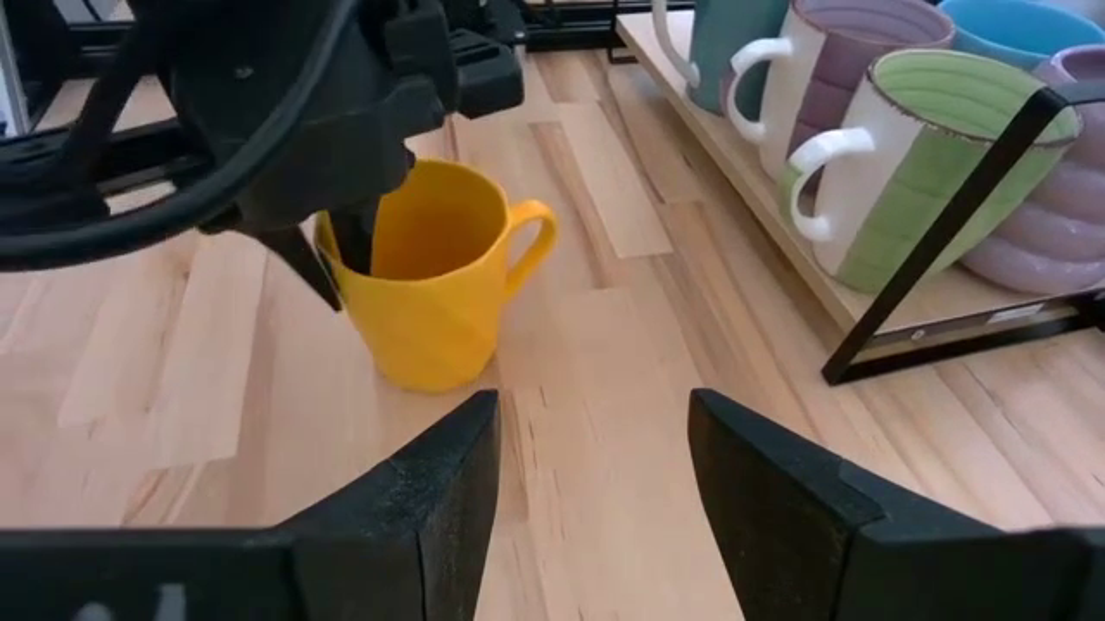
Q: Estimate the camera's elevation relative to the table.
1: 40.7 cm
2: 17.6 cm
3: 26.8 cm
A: 3
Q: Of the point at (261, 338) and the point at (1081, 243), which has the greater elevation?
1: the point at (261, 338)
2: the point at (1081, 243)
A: 2
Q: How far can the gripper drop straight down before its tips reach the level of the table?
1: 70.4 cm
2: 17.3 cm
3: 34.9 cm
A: 2
